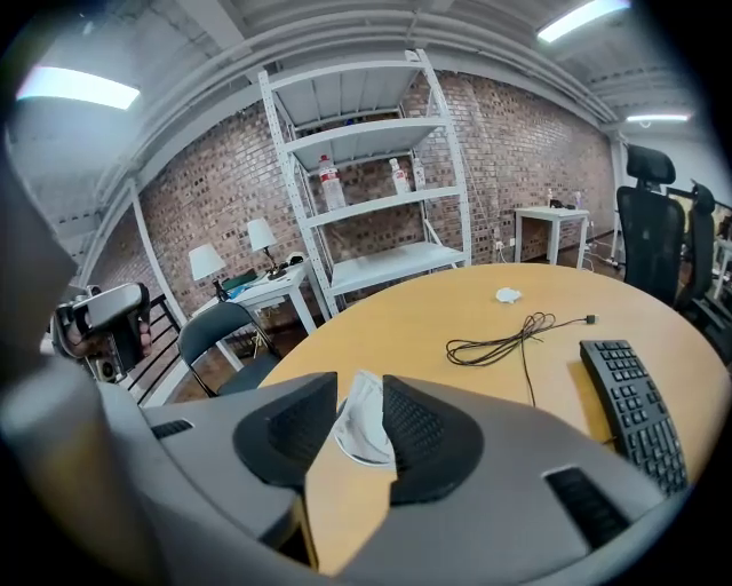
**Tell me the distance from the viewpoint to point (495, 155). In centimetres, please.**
122.0 cm

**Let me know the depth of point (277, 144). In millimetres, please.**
657 mm

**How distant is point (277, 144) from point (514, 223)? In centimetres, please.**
228.3 cm

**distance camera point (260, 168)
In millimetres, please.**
1219 mm

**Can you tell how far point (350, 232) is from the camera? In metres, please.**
1.484 m

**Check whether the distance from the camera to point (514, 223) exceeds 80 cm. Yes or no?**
yes

